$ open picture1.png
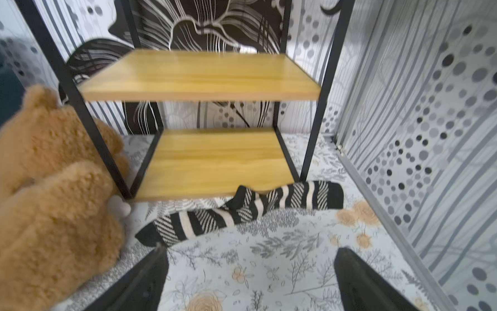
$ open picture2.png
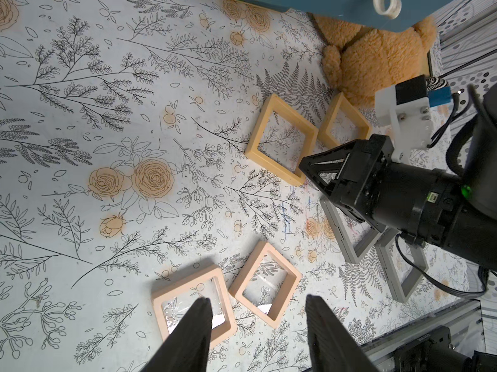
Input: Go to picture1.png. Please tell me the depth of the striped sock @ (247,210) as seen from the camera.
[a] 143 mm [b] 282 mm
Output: [b]
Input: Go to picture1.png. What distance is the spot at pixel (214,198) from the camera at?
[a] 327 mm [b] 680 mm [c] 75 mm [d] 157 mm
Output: [a]
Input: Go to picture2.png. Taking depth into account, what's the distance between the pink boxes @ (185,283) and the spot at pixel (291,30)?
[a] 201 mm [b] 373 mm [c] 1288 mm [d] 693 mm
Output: [b]
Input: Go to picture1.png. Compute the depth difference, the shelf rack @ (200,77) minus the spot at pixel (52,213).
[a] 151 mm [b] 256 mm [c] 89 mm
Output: [c]
